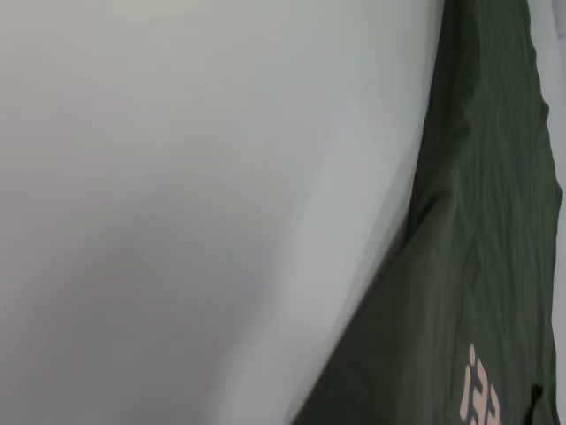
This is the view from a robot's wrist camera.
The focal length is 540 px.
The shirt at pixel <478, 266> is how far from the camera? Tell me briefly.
Close to 0.360 m.
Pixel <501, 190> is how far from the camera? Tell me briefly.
Close to 0.456 m.
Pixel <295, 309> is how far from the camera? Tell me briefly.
Close to 0.173 m.
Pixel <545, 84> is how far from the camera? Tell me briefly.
Close to 0.772 m.
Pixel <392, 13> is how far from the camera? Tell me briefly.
Close to 0.267 m.
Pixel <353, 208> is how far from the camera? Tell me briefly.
Close to 0.214 m.
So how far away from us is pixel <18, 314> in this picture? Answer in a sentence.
Its depth is about 0.094 m.
